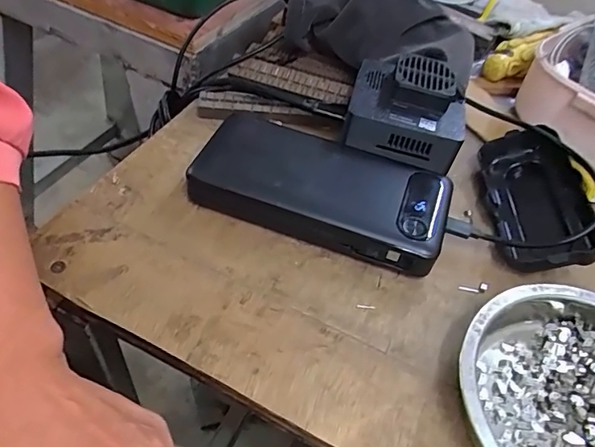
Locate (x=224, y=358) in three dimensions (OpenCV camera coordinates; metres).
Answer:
(-0.036, 0.066, 0.239)

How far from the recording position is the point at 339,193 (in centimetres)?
28.7

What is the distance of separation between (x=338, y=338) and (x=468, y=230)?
105 millimetres

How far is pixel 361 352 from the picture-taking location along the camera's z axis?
9.77 inches

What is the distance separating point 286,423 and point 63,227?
0.545ft

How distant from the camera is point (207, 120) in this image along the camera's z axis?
35.3 centimetres

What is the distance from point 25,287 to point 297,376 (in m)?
0.131

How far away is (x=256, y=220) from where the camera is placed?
0.962 feet

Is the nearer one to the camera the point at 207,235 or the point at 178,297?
the point at 178,297

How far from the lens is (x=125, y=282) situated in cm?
26.1

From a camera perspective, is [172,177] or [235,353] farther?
[172,177]

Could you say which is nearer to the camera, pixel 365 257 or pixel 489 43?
pixel 365 257

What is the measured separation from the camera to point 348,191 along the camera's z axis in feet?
0.946

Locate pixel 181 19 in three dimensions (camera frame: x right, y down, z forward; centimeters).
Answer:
(-12.0, -21.1, 50.3)

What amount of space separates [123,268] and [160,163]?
0.275 ft

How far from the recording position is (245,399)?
0.756 feet

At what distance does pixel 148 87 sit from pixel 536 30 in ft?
1.328

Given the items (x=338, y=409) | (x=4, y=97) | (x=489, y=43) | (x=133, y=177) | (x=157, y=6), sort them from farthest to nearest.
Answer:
(x=157, y=6)
(x=489, y=43)
(x=133, y=177)
(x=4, y=97)
(x=338, y=409)

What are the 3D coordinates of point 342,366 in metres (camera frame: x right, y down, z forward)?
(0.022, 0.071, 0.242)

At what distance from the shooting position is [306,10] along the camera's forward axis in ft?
1.209

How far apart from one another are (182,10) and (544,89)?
14.23 inches

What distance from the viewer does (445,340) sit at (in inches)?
10.04

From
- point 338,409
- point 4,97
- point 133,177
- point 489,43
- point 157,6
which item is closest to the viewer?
point 338,409
